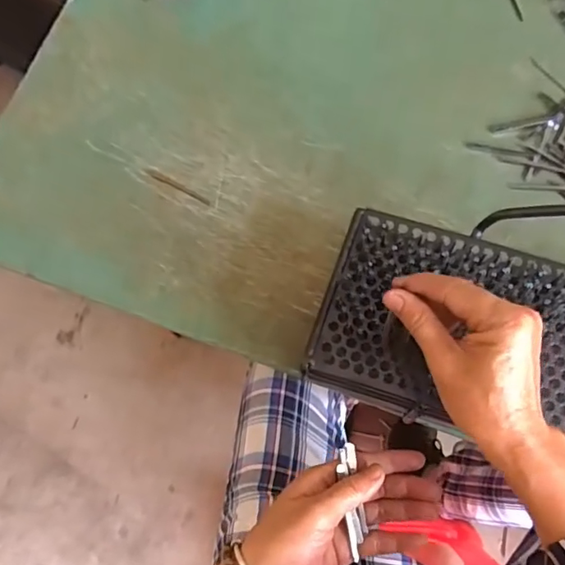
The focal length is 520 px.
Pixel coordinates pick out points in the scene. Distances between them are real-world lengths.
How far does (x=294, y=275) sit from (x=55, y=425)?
0.810 m

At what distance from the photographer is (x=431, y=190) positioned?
516 millimetres

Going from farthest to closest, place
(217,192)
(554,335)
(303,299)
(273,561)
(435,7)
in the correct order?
(435,7) > (217,192) > (303,299) > (554,335) > (273,561)

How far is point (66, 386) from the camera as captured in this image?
111.3 cm

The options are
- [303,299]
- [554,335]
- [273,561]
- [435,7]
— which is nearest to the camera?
[273,561]

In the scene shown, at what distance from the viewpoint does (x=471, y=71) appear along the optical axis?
56.3 centimetres

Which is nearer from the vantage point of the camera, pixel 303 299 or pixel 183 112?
pixel 303 299

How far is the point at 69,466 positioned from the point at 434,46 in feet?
3.181

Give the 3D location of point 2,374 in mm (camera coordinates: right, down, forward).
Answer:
(-581, 202, 1122)

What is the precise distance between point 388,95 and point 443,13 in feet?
0.365

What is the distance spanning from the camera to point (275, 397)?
53.4 cm

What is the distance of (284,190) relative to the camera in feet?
1.742

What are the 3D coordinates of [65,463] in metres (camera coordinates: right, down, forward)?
(-0.438, 0.373, 1.044)

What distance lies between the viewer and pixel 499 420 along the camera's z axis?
0.921 feet

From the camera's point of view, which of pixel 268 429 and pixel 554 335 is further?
pixel 268 429

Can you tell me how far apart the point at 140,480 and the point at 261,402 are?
0.618 meters

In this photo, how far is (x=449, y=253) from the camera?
40.8cm

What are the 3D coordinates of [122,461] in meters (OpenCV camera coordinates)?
(-0.322, 0.369, 1.036)

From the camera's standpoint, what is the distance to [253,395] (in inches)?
21.47

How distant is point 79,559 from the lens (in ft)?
3.233

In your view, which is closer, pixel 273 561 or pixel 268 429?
pixel 273 561

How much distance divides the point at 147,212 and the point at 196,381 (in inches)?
24.43

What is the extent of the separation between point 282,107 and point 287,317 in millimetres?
227
